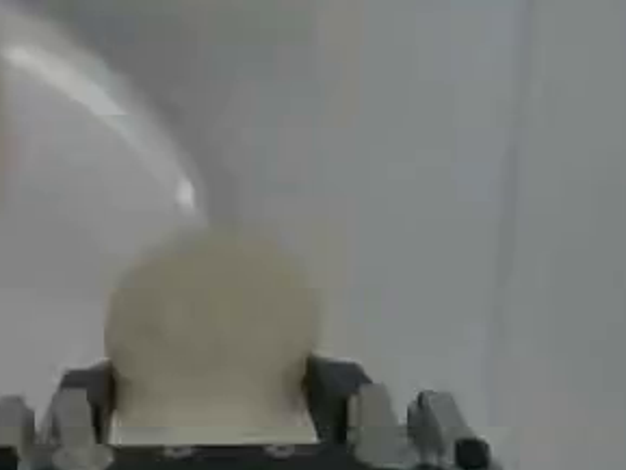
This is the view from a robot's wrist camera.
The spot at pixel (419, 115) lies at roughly 38.2 cm from the camera.
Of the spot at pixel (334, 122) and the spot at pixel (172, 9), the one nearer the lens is the spot at pixel (172, 9).
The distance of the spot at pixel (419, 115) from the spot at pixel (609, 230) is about 12.9 cm.
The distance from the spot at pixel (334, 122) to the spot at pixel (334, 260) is 6.8 cm.
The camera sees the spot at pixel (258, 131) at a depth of 33.2 cm.
